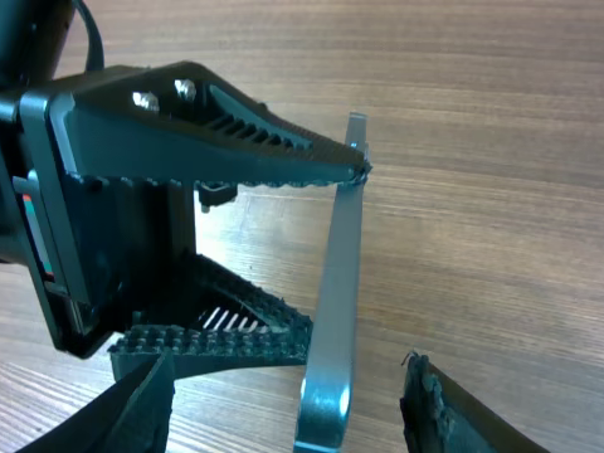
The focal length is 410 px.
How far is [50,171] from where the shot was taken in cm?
11.1

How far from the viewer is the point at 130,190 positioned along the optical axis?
0.145 meters

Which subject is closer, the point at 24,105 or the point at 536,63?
the point at 24,105

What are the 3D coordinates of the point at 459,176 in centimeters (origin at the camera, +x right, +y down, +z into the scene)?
(15.1, -4.8, 39.5)

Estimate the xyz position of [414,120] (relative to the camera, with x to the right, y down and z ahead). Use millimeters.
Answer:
(115, -109, 422)

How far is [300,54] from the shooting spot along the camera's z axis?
1.556ft

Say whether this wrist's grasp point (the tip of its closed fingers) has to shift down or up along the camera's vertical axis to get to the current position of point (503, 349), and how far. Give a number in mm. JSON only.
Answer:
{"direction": "down", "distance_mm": 67}

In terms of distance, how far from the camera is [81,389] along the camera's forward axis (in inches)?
15.50

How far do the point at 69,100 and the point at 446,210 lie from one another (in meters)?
0.347

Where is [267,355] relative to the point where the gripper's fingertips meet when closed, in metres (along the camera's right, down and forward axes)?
(-0.009, 0.012, 0.051)

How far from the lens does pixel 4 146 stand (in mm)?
113

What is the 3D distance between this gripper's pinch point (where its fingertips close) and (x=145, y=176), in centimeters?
6.6

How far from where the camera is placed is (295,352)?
14.7 cm

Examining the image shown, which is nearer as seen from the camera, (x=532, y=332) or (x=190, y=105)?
(x=190, y=105)

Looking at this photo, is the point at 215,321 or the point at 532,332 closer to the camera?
the point at 215,321

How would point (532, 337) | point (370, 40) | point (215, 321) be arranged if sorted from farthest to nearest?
point (370, 40) > point (532, 337) > point (215, 321)

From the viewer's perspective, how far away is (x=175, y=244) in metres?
0.179

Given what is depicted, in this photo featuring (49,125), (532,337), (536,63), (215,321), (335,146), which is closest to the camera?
(49,125)

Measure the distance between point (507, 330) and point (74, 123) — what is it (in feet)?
1.163

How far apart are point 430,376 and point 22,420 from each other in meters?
0.467

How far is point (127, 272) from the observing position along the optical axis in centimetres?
15.1

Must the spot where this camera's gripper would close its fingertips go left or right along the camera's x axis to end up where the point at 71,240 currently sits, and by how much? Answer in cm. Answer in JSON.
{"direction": "left", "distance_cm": 6.6}

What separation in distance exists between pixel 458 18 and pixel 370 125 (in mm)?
161

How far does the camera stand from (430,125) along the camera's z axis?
0.417 m

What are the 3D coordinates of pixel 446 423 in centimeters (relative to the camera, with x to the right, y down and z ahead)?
(2.5, 3.4, 7.1)

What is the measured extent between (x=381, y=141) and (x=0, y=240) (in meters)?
0.351

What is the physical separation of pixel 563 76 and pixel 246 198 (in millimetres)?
340
